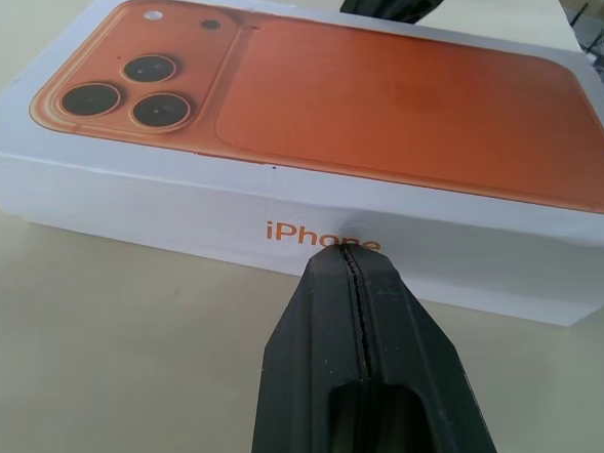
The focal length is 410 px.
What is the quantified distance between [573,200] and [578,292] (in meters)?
0.028

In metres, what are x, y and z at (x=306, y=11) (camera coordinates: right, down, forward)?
(0.001, -0.078, 0.144)

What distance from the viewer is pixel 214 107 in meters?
0.107

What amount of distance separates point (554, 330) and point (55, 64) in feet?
0.565

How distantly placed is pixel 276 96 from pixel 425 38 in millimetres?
64

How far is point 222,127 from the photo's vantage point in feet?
0.337

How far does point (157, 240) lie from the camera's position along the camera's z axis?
0.379 ft

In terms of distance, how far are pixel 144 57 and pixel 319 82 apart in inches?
2.06

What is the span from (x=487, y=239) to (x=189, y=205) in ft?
0.232

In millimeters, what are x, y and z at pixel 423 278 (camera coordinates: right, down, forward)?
(33, 14, 110)

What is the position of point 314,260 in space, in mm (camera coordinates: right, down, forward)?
(3, 7, 88)

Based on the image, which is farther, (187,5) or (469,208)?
(187,5)

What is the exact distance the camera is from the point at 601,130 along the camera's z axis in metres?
0.117

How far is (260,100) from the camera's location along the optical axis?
0.110 metres

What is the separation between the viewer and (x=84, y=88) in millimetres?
109

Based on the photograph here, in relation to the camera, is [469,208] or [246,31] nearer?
[469,208]

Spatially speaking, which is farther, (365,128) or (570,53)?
(570,53)

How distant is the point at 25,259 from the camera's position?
4.52 inches

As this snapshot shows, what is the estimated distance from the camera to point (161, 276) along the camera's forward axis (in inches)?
4.65

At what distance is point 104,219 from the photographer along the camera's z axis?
111mm

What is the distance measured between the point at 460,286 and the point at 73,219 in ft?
0.361
